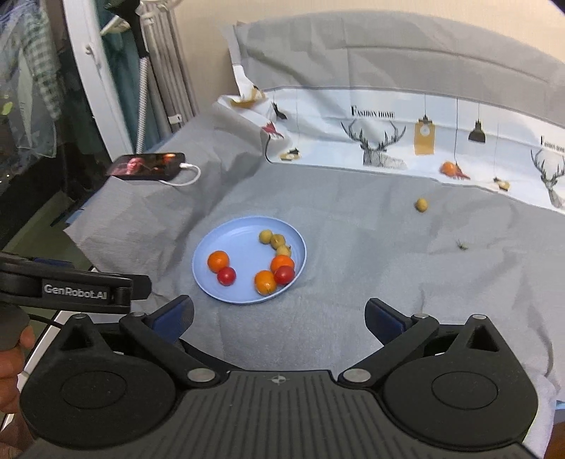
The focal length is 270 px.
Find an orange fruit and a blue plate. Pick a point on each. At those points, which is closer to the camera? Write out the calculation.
Orange fruit: pixel (218, 260), depth: about 43.3 cm
Blue plate: pixel (236, 236), depth: about 50.0 cm
Depths: 43.3 < 50.0
Closer: orange fruit
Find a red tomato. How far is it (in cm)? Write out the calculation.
Pixel: (285, 273)
Edges: (276, 282), (291, 267)
Size in the image = sqrt((291 - 276)^2 + (282 - 267)^2) = 21 px
Real size: about 3.2 cm
Distance from the camera = focal length * real size / size in the image = 270 * 3.2 / 21 = 41.1 cm
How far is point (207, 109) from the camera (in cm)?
52.1
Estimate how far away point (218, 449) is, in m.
0.034
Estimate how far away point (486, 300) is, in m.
0.326
